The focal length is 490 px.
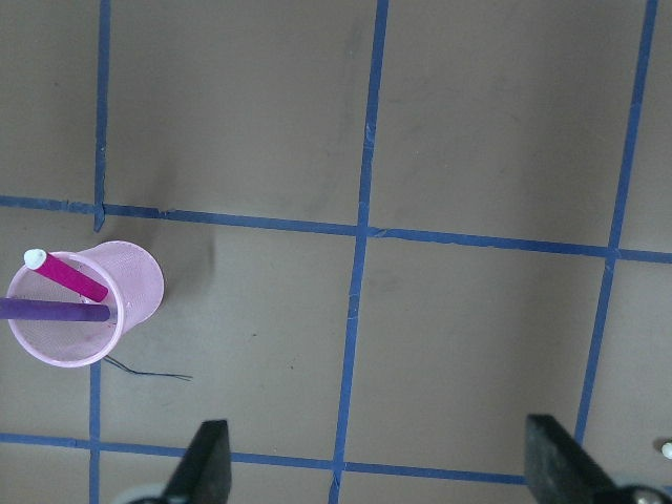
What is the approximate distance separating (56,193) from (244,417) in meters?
0.279

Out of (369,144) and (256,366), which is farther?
(256,366)

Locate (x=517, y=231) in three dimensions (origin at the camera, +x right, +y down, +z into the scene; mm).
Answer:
(168, -19, 460)

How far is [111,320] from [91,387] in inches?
3.35

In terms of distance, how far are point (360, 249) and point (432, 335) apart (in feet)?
0.360

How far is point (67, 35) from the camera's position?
43.3 cm

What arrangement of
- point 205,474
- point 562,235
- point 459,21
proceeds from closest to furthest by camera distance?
point 205,474 → point 459,21 → point 562,235

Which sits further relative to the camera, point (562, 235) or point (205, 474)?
point (562, 235)

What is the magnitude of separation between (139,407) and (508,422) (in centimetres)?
36.9

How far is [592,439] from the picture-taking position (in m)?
0.492

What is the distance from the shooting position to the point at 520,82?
44.0 centimetres

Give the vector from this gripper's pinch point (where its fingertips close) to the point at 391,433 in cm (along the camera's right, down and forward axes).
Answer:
(4.1, 12.4, 33.0)

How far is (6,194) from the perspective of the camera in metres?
0.455

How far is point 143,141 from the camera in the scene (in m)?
0.447

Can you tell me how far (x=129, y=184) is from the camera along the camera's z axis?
1.487ft

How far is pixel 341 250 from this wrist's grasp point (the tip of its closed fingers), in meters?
0.308

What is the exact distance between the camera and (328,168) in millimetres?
451

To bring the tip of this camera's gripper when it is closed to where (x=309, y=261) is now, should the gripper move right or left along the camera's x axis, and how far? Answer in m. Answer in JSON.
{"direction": "left", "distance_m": 0.039}

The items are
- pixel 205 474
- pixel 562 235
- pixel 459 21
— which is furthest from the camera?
pixel 562 235

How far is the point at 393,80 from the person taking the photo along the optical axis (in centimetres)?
43.9

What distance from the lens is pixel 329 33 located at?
0.433m

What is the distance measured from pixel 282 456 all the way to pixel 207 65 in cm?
38.3

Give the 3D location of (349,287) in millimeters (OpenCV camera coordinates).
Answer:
(10, 34, 468)

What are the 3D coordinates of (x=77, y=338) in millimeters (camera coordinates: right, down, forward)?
(-222, 74, 415)

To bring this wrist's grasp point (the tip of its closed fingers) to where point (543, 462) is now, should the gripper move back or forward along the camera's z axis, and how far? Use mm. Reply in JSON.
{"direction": "back", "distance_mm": 28}

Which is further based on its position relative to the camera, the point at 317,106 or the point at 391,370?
the point at 391,370

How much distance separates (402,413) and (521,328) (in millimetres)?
143
